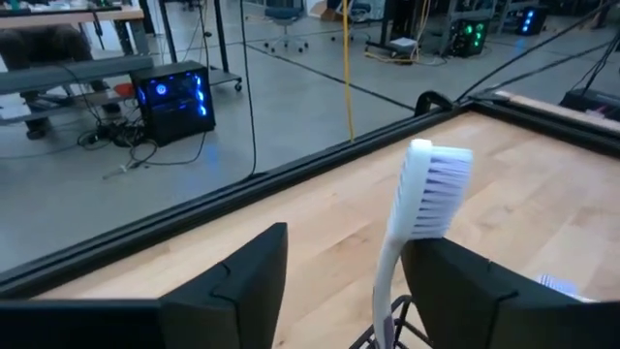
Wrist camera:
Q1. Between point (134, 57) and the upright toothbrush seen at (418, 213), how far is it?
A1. 8.6 feet.

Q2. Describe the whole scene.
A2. A dark two-fingered gripper reaches over a light wooden tabletop with a black frame around its edge, and a white toothbrush with pale purple bristles stands upright by its right finger. Beyond the table is a workshop-like room with a grey floor, loose cables, desks and computer cases with glowing lights.

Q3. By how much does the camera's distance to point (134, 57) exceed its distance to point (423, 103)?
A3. 5.1 feet.

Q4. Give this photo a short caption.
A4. Toothbrush near a robot gripper

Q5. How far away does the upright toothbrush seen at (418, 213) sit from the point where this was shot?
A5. 0.3 feet.

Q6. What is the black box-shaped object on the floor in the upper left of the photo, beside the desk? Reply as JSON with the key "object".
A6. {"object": "computer tower with blue lights"}

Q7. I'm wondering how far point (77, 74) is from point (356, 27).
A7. 14.5 feet.

